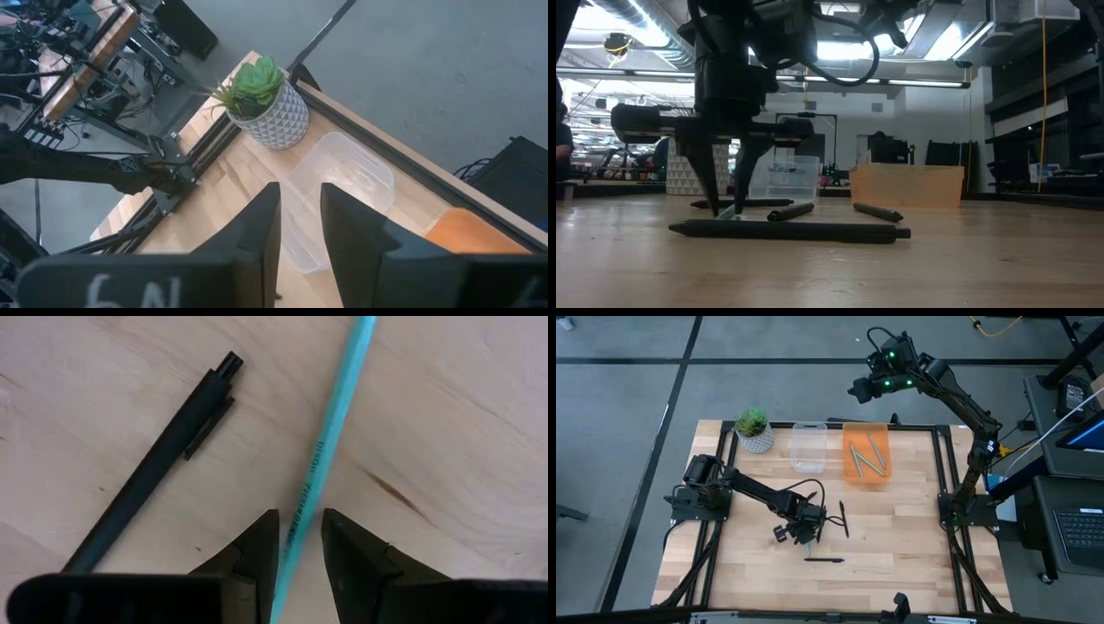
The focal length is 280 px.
**Question:** which way to nudge the arm for the pale teal pencil at pixel column 334, row 427, left or right
Tell me briefly.
**Answer:** Right.

**Question:** left or right of the gripper, the black pen at pixel column 162, row 462? Tell me briefly.
**Answer:** Looks like left.

**Question:** Tell me the along-axis distance from the gripper's tips to the black pen at pixel column 162, row 462. Tell me briefly.
**Answer:** The black pen at pixel column 162, row 462: 8 mm.

